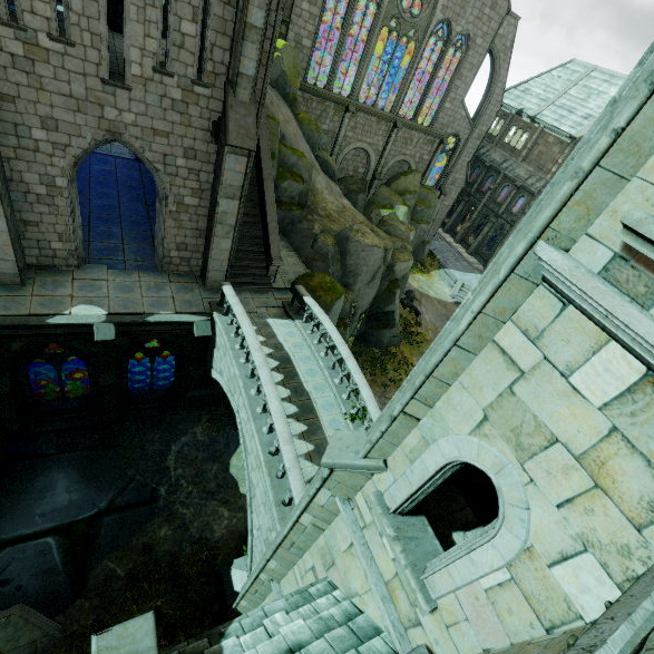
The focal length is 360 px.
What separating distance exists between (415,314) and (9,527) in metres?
26.6

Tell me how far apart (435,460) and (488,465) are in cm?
73

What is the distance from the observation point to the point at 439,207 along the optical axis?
1521 inches

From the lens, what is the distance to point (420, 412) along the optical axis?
4.29 meters

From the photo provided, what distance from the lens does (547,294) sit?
302 cm

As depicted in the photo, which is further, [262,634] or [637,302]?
[262,634]

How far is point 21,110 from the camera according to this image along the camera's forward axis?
400 inches

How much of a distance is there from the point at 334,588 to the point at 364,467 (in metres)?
2.91

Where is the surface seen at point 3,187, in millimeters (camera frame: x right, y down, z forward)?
(-9313, -4001, 10677)

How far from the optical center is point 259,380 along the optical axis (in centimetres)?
1083

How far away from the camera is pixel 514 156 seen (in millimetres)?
40136

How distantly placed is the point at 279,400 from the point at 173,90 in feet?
32.2

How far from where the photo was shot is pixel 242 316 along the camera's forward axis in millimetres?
12026

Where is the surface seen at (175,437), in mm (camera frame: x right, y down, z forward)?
(-6851, 5029, 16234)

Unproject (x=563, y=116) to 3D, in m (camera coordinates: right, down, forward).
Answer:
(24.00, -21.30, 36.11)

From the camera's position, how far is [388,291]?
23532 mm

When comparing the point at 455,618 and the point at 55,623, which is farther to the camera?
the point at 55,623

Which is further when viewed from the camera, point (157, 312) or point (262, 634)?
point (157, 312)

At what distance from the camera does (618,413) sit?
102 inches

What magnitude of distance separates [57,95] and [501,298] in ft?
42.4

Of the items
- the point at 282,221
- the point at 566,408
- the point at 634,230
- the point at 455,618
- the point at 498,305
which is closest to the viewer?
the point at 634,230

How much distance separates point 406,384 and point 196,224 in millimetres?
12375

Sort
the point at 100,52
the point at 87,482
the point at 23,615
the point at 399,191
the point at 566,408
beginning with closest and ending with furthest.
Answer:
the point at 566,408, the point at 100,52, the point at 23,615, the point at 87,482, the point at 399,191
